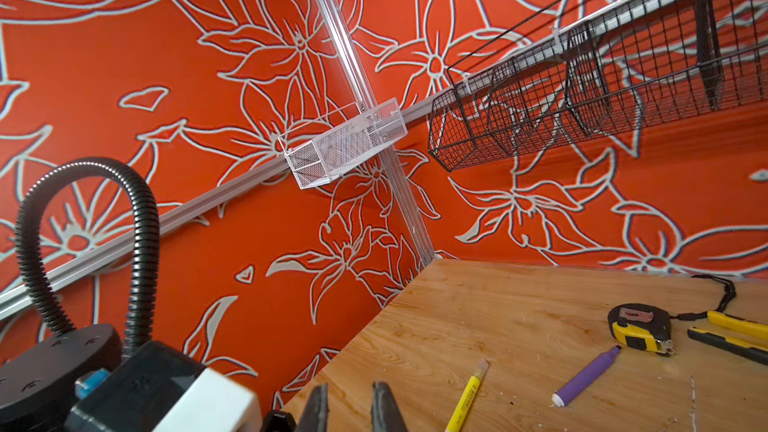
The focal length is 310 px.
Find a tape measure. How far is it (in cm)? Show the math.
Location: (638, 322)
Edge pixels: (637, 349), (648, 305)
Size in the image = √((648 - 637)² + (349 - 305)²) = 45 px
Real size ≈ 6.3 cm
Depth = focal length × real size / size in the image = 310 × 6.3 / 45 = 43.4 cm
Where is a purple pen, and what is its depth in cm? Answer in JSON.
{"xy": [604, 360], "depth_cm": 40.9}
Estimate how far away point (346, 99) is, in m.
0.821
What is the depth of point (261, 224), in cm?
68.0
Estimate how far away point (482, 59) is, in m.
0.577
